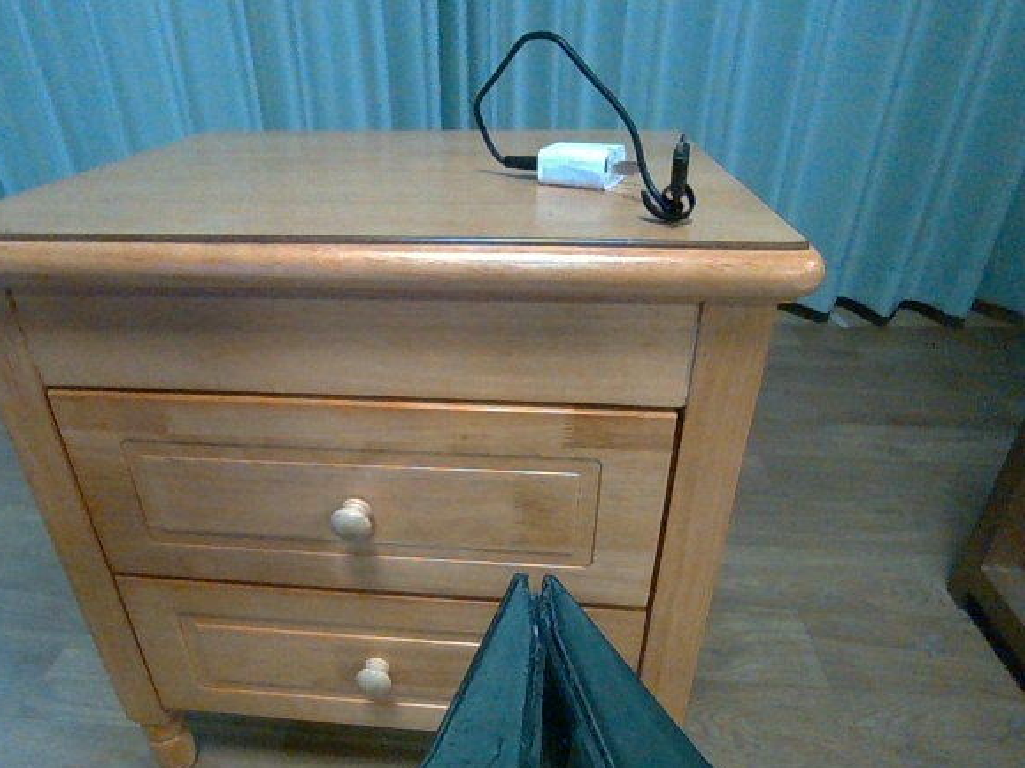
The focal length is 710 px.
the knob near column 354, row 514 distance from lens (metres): 0.414
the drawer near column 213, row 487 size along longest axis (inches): 14.2
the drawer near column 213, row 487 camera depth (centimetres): 43.6
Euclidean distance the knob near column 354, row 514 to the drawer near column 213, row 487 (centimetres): 9.5
